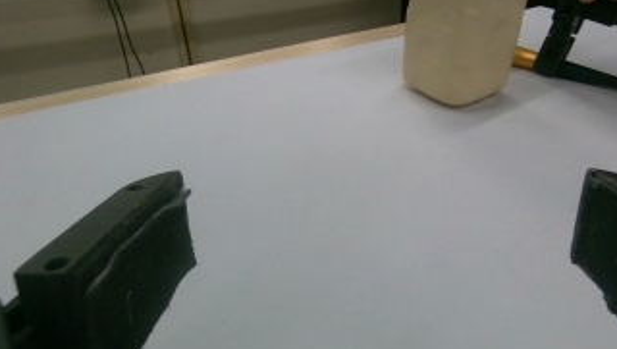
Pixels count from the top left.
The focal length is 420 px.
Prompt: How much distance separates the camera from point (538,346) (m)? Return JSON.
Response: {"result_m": 0.189}

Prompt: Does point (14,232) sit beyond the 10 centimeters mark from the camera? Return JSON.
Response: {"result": true}

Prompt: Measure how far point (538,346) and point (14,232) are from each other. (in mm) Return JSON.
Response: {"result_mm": 298}

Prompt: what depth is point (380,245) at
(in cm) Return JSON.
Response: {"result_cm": 24.4}

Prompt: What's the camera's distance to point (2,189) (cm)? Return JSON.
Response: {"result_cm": 30.0}

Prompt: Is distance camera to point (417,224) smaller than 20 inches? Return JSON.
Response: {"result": true}

